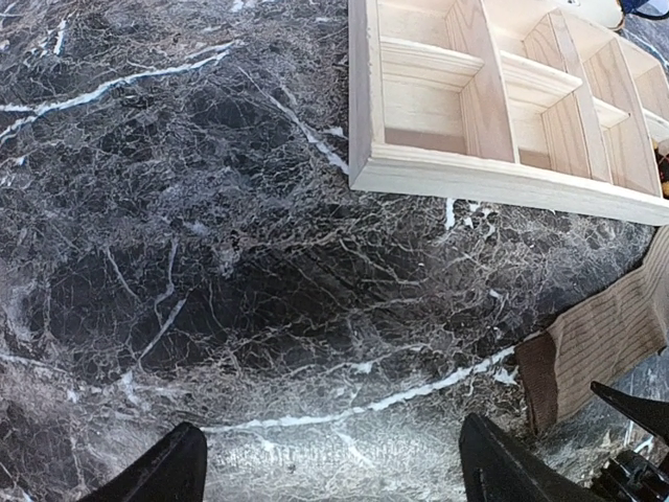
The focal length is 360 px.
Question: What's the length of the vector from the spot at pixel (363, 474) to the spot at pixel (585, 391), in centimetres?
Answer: 17.9 cm

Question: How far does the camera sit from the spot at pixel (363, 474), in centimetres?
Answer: 18.6 cm

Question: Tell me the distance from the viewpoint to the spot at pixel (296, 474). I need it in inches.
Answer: 7.2 in

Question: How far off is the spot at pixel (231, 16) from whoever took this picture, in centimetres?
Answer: 21.2 cm

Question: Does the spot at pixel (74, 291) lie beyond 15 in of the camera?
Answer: Nope

